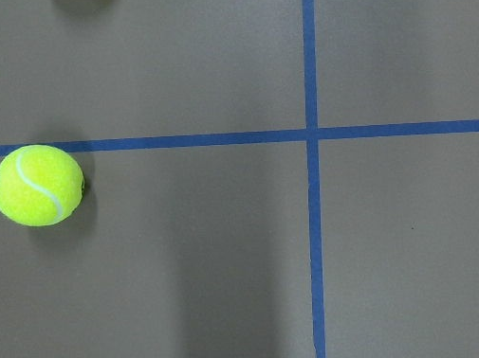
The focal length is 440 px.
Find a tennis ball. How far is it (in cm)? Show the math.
Pixel: (38, 181)
Edge pixels: (37, 145), (37, 225)
Size in pixels = 225 − 145 = 80 px
Actual size ≈ 6.5 cm
Distance = focal length × actual size / size in pixels = 440 × 6.5 / 80 = 35.8 cm
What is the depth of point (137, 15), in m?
0.396
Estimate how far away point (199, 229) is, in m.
0.388
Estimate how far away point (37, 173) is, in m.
0.340
